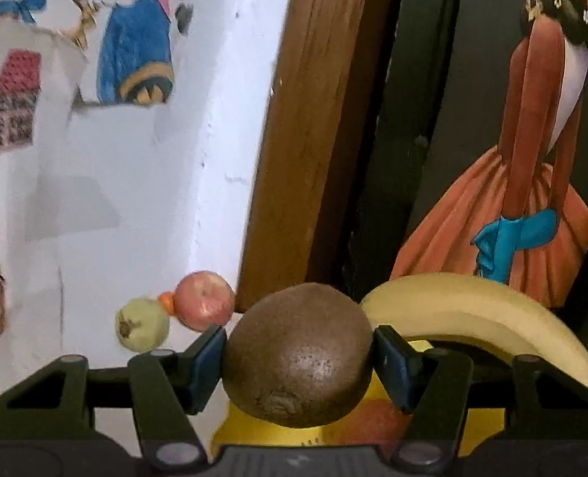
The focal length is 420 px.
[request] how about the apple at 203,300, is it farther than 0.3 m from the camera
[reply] Yes
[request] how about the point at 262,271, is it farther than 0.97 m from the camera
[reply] No
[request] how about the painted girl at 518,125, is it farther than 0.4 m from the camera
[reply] Yes
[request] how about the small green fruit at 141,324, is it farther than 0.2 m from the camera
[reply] Yes
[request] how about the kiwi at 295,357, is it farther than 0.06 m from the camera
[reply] Yes
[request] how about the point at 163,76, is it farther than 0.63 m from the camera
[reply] No
